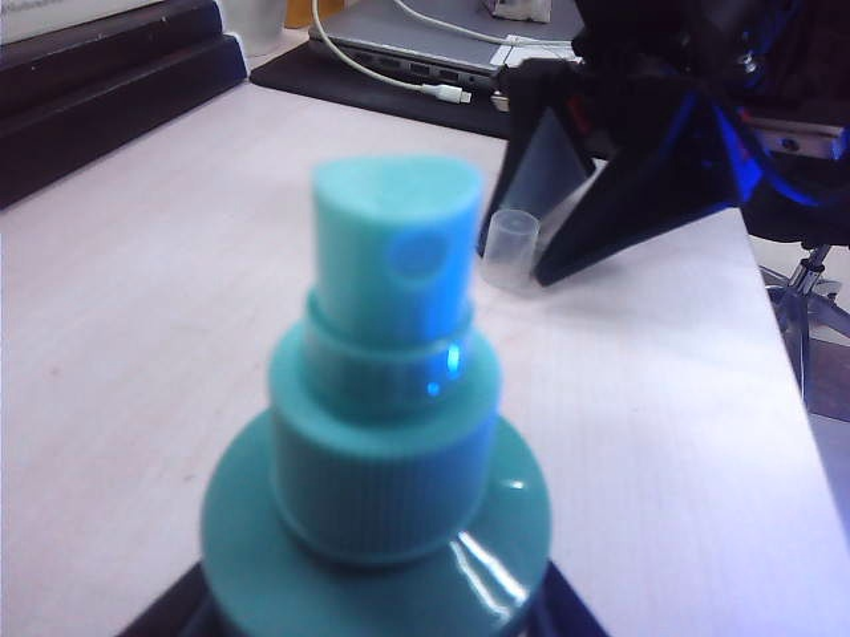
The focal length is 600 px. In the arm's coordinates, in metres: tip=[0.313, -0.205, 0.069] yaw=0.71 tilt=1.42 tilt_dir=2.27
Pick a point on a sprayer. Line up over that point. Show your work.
Sprayer: at (377, 531)
Where the gripper would land: (377, 561)
Offset right in the image ≈ 0.002 m
Offset up in the image ≈ -0.013 m (measured parallel to the ground, though from here the point appears above the landing spot)
Image right, in the arm's axes = (cos(yaw), sin(yaw)) = (cos(0.71), sin(0.71)) = (0.758, 0.652)
Image up, in the arm's axes = (-sin(yaw), cos(yaw)) = (-0.652, 0.758)
Move = offset right × image right + offset up × image up = 0.002 × (0.758, 0.652) + (-0.013) × (-0.652, 0.758) = (0.010, -0.009) m
Target = tip + move = (0.313, -0.205) + (0.010, -0.009) = (0.323, -0.214) m
Distance to move = √(0.010² + (-0.009)²) = 0.013 m
Lined up to begin with (within 0.02 m)? 0.013 < 0.02, so yes
